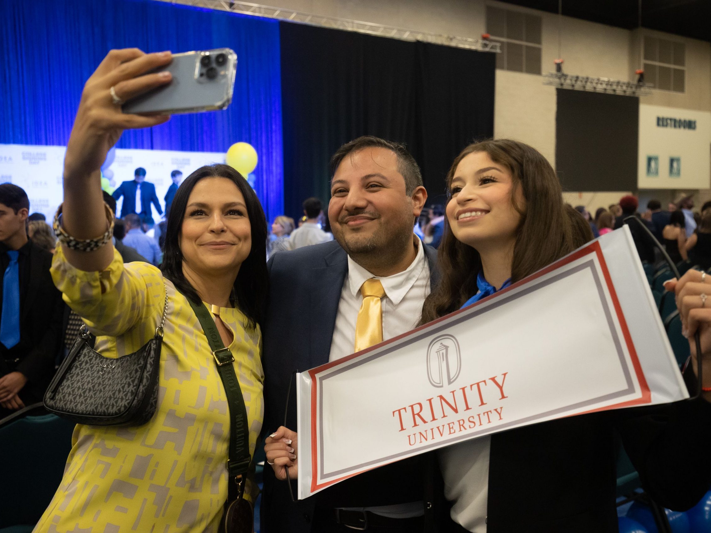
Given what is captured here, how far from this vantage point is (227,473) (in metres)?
1.47

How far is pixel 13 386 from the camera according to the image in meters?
3.05

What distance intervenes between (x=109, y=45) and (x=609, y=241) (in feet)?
33.2

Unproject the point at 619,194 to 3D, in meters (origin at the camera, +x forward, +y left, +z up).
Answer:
(15.49, -7.39, 2.02)

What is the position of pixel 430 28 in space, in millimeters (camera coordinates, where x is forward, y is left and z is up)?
(12915, -1749, 5569)

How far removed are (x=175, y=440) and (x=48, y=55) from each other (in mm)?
9675

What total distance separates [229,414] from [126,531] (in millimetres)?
353

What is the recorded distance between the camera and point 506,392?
110 centimetres

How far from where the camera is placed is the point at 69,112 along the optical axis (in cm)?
923

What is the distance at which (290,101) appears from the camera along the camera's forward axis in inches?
429

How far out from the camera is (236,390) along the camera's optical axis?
1478mm

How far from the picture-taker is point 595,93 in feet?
48.8

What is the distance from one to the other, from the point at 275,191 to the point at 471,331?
10265 millimetres

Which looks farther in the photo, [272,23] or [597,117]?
[597,117]

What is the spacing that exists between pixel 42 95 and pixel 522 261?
9.87m

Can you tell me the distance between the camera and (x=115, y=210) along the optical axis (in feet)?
21.8

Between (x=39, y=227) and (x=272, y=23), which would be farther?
(x=272, y=23)

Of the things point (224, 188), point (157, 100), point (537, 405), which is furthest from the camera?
point (224, 188)

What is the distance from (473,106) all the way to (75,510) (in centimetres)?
1298

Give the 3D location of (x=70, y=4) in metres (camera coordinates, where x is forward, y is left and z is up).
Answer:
(9.07, 4.69, 4.31)

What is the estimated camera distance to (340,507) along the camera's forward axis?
1.57 meters

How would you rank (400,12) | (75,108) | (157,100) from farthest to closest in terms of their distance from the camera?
(400,12) > (75,108) > (157,100)

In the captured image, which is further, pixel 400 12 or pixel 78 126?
pixel 400 12
